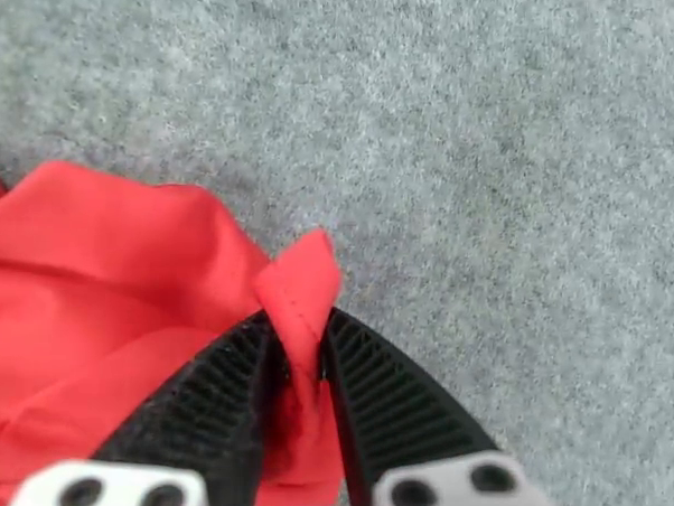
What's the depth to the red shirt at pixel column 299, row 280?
About 5.3 inches.
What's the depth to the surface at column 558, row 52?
About 7.9 inches.
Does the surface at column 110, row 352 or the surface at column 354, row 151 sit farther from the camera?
The surface at column 354, row 151.
